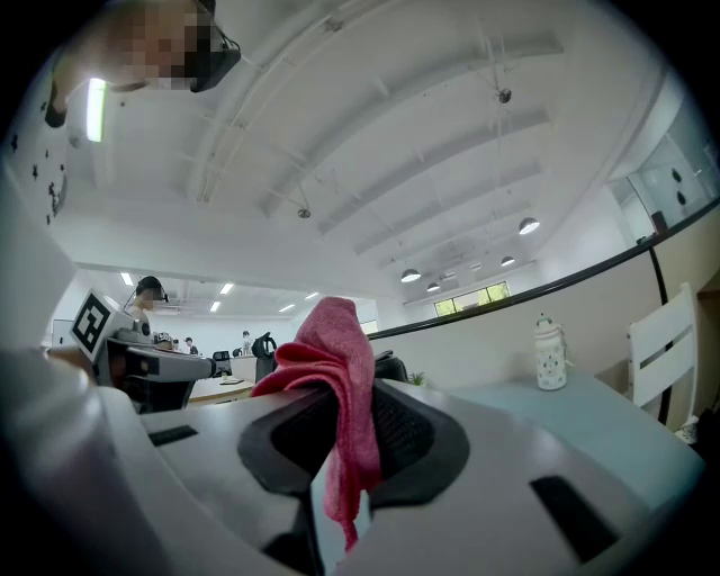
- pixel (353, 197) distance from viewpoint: 10.3 ft
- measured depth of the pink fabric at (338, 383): 0.3 ft
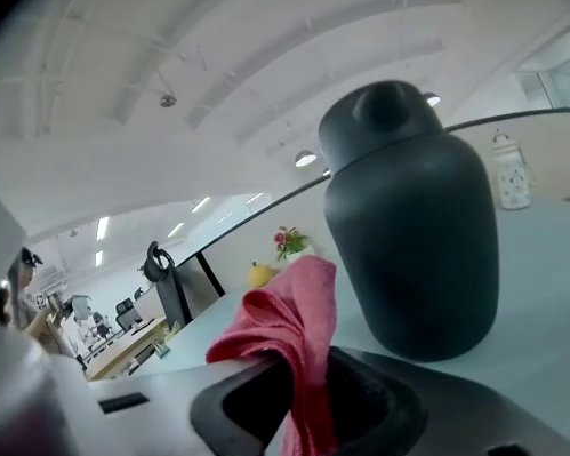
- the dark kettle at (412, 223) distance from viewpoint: 0.3 ft
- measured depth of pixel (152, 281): 3.0 ft
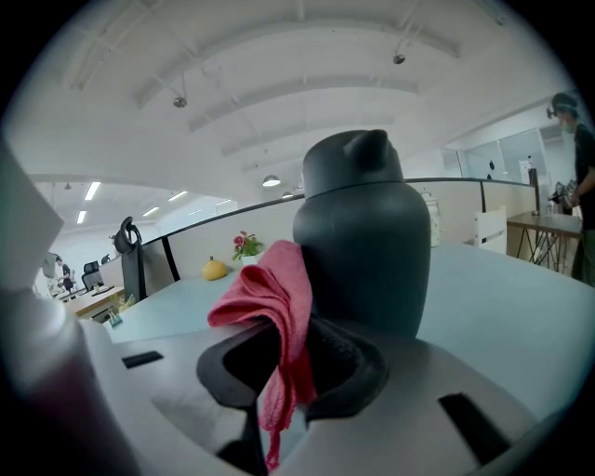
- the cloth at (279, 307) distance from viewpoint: 0.3 ft
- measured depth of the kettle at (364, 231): 0.3 ft
